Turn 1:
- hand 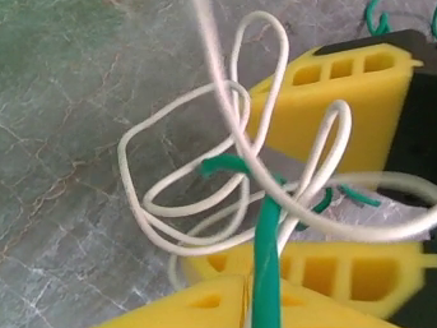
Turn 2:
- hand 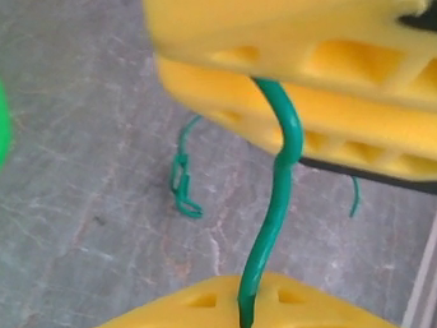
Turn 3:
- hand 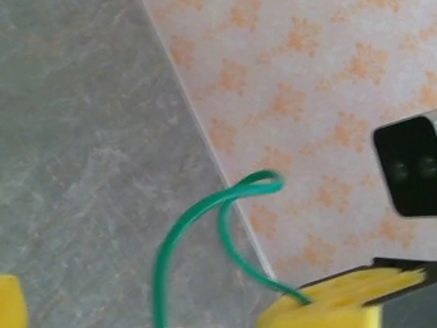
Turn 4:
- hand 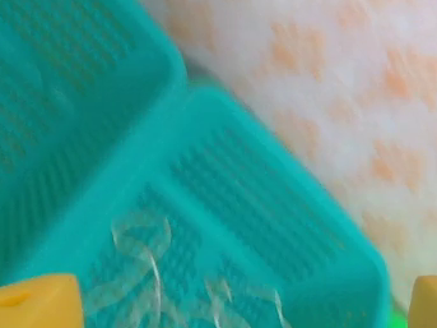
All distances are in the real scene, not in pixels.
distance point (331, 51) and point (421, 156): 12.4 cm.
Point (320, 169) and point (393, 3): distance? 18.2 cm.
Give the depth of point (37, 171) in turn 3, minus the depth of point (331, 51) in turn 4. 6.5 cm.
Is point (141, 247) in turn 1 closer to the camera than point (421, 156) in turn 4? Yes.
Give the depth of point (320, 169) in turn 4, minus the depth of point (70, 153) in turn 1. 29.5 cm.
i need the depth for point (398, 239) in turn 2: 43.5 cm.
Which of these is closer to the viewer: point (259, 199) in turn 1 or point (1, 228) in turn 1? Point (1, 228) in turn 1.
